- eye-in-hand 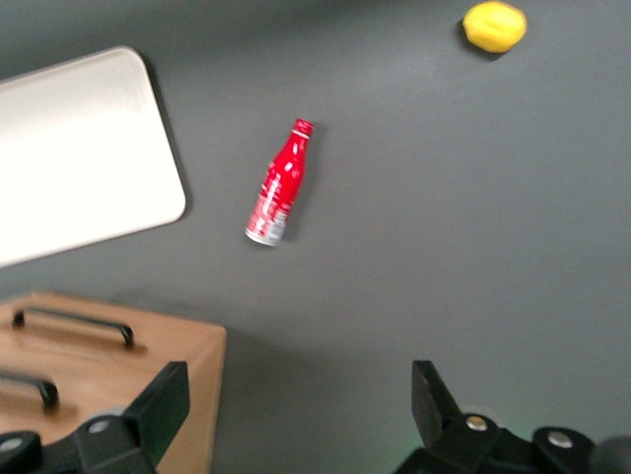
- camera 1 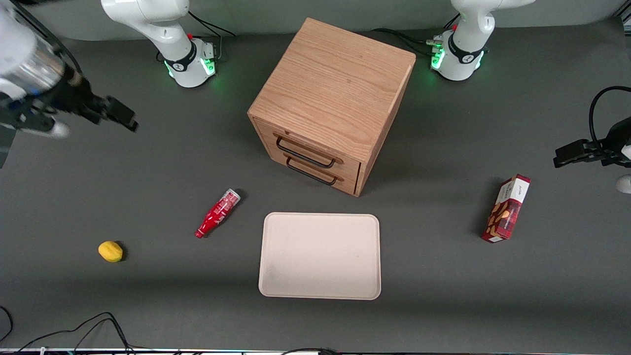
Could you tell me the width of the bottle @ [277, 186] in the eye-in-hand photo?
About 0.050 m
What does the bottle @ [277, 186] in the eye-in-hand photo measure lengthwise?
About 0.186 m
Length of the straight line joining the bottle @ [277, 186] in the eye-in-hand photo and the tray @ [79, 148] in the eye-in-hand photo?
About 0.320 m
